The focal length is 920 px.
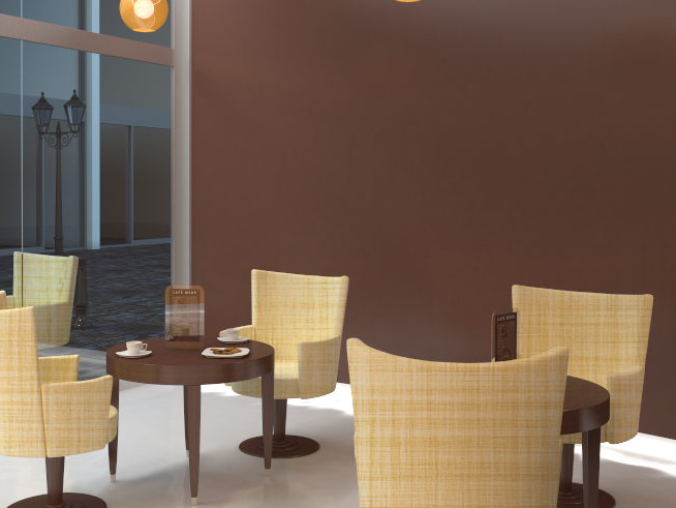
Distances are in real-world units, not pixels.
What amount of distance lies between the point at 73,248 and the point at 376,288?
217cm

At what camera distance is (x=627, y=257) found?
5.49m

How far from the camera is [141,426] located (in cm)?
588

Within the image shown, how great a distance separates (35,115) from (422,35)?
2.68 m

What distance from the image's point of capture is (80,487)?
4.68 metres

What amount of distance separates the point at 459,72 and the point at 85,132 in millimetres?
2662

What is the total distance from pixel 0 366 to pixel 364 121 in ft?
11.2

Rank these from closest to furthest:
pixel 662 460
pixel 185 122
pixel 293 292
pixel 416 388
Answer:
pixel 416 388 → pixel 662 460 → pixel 293 292 → pixel 185 122

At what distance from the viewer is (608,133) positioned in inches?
218

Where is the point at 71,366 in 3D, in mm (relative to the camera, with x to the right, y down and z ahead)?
(-1342, 567, 4603)

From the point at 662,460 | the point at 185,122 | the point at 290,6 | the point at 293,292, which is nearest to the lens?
the point at 662,460

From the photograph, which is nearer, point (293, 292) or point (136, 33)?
point (293, 292)

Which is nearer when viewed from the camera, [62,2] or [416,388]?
[416,388]

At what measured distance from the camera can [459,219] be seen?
6185 millimetres

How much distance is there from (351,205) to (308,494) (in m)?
2.54

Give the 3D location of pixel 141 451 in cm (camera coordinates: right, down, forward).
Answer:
(-114, 114, 533)

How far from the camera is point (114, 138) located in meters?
6.71

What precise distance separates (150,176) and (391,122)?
1.97 meters

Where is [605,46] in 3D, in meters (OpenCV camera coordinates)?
(1.60, -1.25, 5.51)

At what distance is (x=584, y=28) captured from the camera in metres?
5.58

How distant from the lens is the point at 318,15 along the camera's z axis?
22.0 feet

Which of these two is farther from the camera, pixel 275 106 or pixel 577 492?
pixel 275 106

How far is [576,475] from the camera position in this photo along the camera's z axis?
16.5 feet
